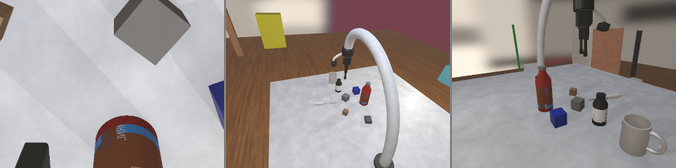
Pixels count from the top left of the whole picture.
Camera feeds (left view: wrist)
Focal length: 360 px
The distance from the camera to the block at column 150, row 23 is 0.264 meters.
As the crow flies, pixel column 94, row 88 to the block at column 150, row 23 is 0.099 meters.
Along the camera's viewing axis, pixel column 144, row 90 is 0.338 meters out.
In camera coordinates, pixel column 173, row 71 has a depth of 0.328 meters.
